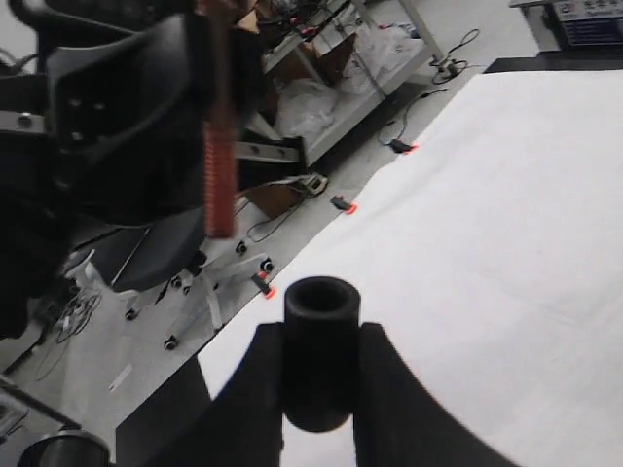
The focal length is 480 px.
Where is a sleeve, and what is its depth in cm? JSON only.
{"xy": [321, 365], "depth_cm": 10.4}
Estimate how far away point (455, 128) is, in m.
0.64
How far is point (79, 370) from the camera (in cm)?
254.6
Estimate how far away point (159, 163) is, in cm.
14.3
